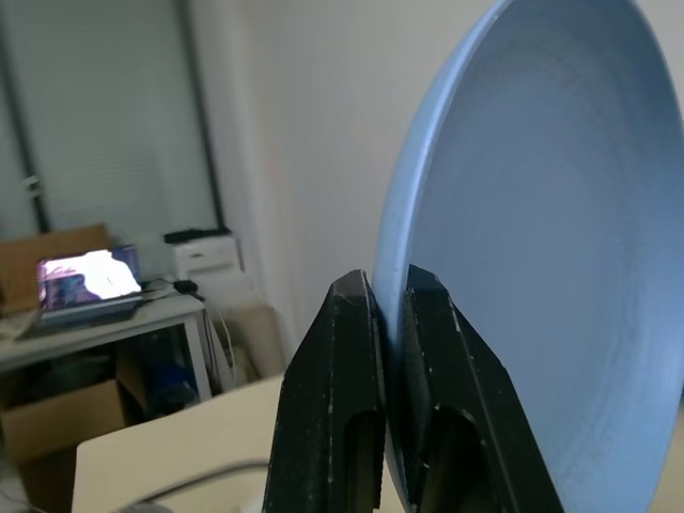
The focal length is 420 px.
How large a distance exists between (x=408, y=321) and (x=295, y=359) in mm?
20

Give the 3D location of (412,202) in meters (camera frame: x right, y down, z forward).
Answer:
(0.013, -0.010, 0.075)

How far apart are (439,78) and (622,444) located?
171 mm

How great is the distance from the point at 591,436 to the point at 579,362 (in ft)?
0.097

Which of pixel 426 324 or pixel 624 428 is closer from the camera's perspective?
pixel 426 324

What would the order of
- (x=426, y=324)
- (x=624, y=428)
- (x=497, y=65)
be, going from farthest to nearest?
(x=624, y=428) → (x=497, y=65) → (x=426, y=324)

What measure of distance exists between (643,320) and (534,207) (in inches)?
3.67

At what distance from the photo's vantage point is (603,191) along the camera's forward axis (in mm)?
174

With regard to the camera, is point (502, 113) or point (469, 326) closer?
point (469, 326)

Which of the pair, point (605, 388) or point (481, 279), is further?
point (605, 388)

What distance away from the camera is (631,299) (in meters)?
0.191

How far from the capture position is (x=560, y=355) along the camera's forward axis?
169 mm

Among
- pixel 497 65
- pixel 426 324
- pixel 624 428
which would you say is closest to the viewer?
pixel 426 324

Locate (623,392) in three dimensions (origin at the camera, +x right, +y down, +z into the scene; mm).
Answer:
(124, 59, 181)

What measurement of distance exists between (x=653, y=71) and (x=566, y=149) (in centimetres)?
4.2

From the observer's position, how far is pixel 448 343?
6.7 cm

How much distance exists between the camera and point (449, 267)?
0.120m

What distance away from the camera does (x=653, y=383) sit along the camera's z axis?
17.9 centimetres

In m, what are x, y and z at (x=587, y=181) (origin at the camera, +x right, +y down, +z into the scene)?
(0.100, -0.030, 0.166)

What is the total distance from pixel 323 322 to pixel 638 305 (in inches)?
7.24

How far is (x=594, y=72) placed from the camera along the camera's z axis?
14.6 centimetres

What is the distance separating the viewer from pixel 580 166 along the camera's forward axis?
162 mm

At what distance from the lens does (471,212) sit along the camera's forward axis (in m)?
0.125
